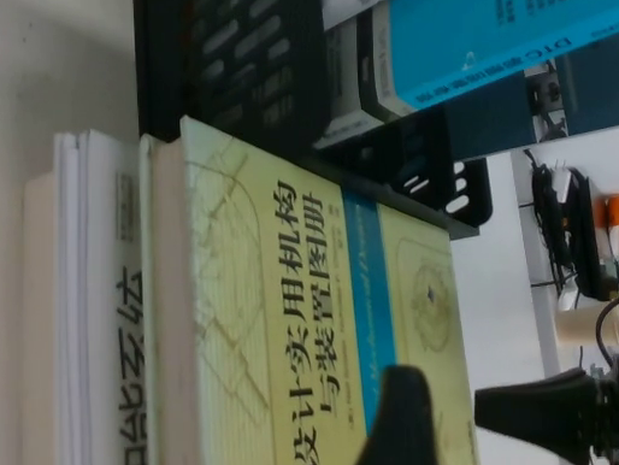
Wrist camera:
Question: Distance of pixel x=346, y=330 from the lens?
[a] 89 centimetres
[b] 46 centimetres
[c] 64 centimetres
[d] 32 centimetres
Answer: [d]

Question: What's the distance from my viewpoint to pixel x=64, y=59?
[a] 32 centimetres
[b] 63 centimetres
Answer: [a]

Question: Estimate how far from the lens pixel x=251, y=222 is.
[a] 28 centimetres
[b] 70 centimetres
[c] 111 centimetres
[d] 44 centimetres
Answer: [a]

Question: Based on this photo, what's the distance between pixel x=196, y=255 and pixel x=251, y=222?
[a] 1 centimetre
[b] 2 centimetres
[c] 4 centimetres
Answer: [c]

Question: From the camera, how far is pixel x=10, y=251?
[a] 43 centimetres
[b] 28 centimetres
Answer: [b]

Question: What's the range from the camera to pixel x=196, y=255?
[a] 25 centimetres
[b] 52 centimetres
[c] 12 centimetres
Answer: [a]

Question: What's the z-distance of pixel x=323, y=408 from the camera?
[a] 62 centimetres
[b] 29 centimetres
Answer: [b]

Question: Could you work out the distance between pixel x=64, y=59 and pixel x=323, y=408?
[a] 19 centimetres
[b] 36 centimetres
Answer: [a]

